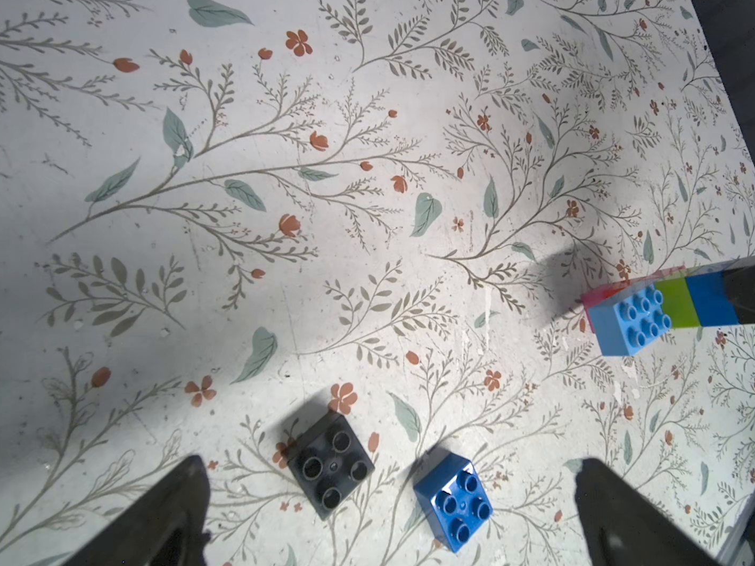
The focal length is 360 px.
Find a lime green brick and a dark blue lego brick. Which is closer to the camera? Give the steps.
Lime green brick: at (677, 305), depth ≈ 23.8 cm
Dark blue lego brick: at (450, 490), depth ≈ 19.3 cm
Comparison: 19.3 < 23.8
Closer to the camera: dark blue lego brick
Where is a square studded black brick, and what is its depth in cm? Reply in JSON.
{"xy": [329, 463], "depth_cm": 16.8}
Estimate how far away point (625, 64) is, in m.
0.396
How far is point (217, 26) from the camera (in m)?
0.200
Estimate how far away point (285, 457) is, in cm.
17.5
